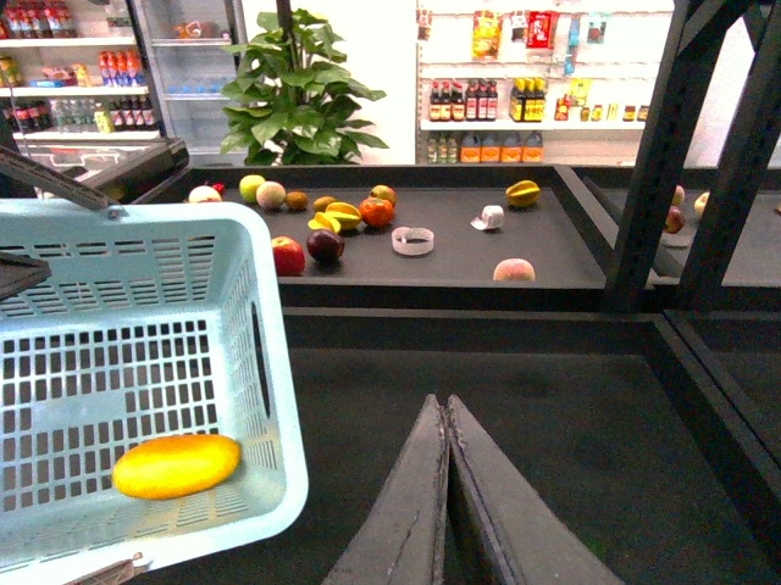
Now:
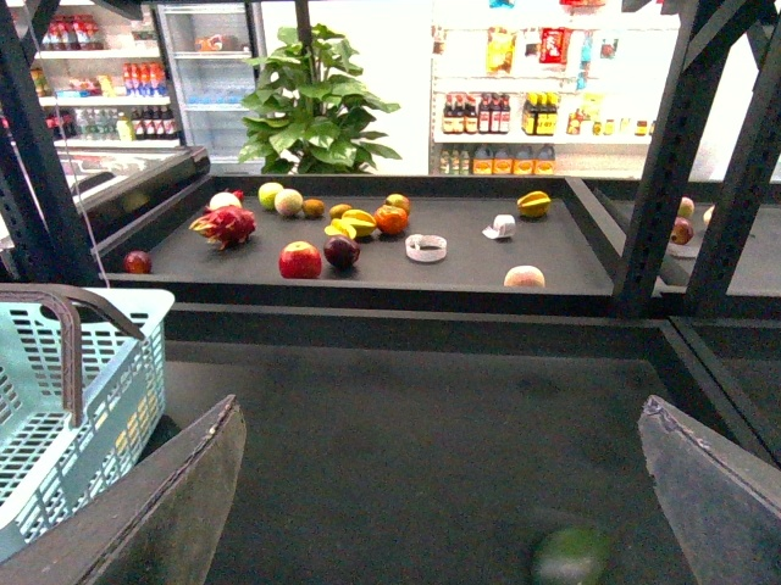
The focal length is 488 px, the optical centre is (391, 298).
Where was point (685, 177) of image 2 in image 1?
[679, 165]
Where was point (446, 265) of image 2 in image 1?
[433, 258]
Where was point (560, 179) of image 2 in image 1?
[549, 167]
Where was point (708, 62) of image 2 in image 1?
[703, 46]
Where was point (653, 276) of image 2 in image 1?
[646, 268]
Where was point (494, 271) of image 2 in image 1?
[483, 264]
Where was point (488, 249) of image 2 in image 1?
[477, 241]
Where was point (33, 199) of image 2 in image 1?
out of view
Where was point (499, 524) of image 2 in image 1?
hidden
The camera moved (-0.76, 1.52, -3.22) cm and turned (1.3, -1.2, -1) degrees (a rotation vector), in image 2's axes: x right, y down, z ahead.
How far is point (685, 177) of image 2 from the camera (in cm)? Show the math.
Same point in image 1: (679, 165)
Lens distortion: small
Corrected for the turn = (679, 165) rotated by (-1.3, 1.2, 1) degrees = (693, 180)
Parallax in x = 693 - 685 = 8 px, too small to triangulate
Depth ≈ 73.0 cm
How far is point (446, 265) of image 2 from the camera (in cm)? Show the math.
Same point in image 1: (433, 258)
Lens distortion: small
Corrected for the turn = (433, 258) rotated by (-1.3, 1.2, 1) degrees = (444, 270)
Parallax in y = 270 - 265 = 5 px, too small to triangulate
Depth ≈ 115.7 cm
